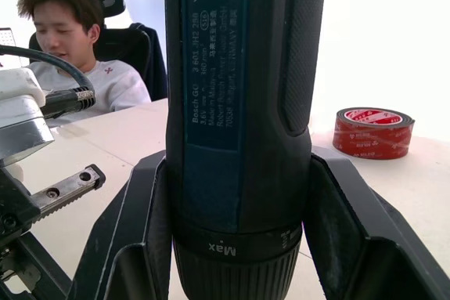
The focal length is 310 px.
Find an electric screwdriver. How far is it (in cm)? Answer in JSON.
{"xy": [243, 20], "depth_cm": 5.9}
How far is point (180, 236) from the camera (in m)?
0.082
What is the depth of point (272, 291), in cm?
8.5
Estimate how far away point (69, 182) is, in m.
0.148
